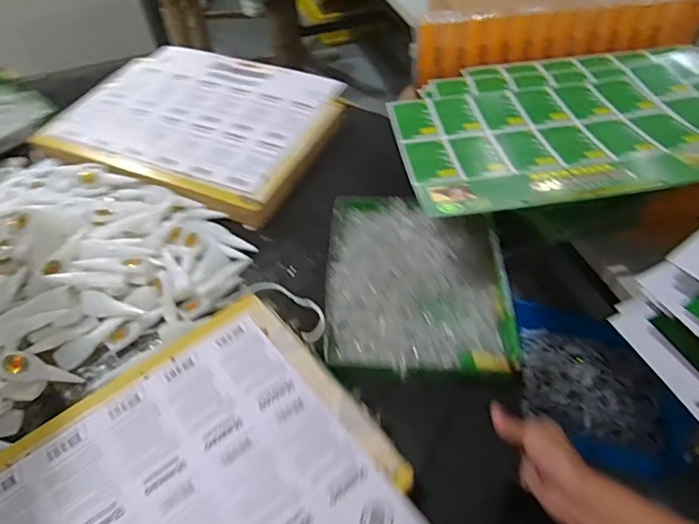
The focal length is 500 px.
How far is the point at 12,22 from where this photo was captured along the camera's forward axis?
2195mm

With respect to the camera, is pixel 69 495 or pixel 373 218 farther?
pixel 373 218

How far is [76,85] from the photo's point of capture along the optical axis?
0.969m

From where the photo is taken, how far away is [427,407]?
21.00 inches

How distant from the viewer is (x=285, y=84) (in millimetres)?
882

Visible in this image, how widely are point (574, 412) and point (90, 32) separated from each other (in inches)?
95.98

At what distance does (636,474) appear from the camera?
1157 millimetres

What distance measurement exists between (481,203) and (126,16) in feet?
7.467

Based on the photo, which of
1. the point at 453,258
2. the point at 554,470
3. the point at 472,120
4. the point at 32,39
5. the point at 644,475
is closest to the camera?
the point at 554,470

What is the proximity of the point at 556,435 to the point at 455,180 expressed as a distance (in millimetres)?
303

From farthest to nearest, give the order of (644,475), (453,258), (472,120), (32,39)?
(32,39)
(644,475)
(472,120)
(453,258)

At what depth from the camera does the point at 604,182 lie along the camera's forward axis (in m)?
0.564

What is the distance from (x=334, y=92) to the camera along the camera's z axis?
879mm

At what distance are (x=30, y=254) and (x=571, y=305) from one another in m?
1.315

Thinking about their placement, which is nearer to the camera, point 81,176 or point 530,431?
point 530,431

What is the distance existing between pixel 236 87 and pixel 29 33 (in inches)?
76.86

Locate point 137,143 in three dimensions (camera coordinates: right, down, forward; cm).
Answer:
(-32.8, -18.3, 78.3)

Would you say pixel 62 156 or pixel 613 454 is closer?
pixel 62 156

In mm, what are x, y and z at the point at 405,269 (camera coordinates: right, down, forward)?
(71, 9, 639)

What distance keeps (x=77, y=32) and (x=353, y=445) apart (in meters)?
2.470

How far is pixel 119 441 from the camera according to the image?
0.486m

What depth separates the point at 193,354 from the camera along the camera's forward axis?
542mm

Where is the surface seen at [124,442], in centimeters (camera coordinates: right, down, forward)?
(-21.7, 17.4, 48.6)
